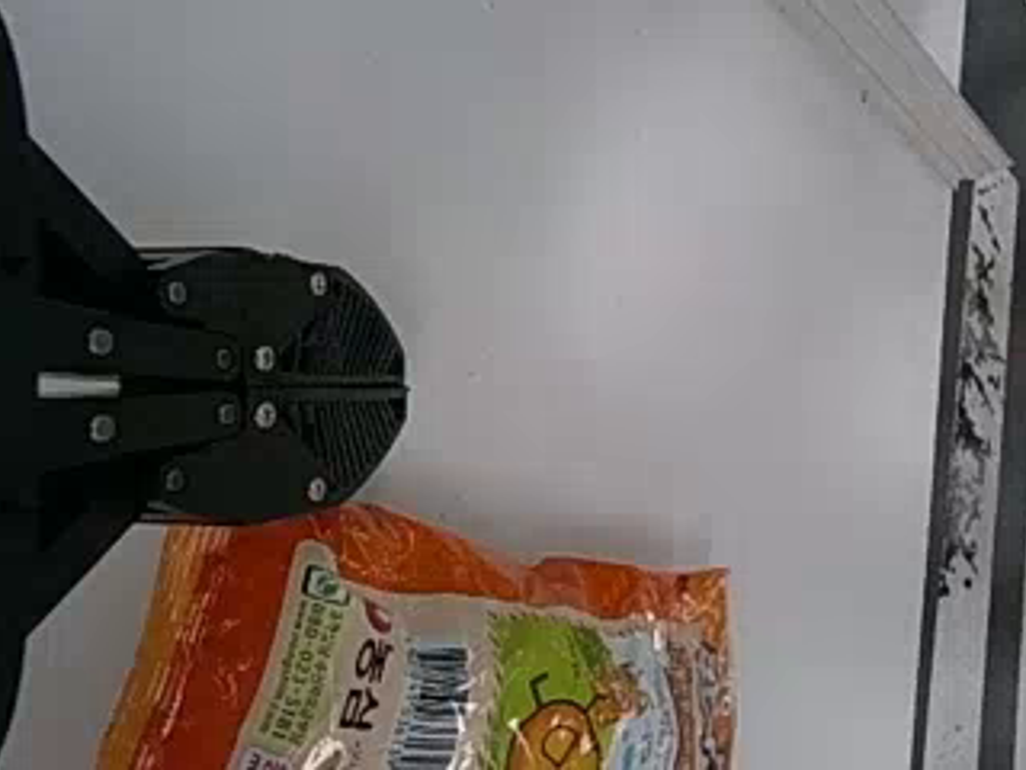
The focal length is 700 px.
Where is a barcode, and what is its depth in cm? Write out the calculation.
Position in the image: (440, 694)
Endpoints: (408, 705), (461, 715)
Span in pixels = sqrt((461 - 408)**2 + (715 - 705)**2) = 54 px
True span ~ 1.5 cm
Distance = focal length * true span / span in pixels = 700 * 1.5 / 54 = 19.4 cm
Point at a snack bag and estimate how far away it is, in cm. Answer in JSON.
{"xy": [511, 636], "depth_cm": 21.0}
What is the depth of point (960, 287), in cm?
234.6
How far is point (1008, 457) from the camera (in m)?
2.572
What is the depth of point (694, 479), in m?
0.345
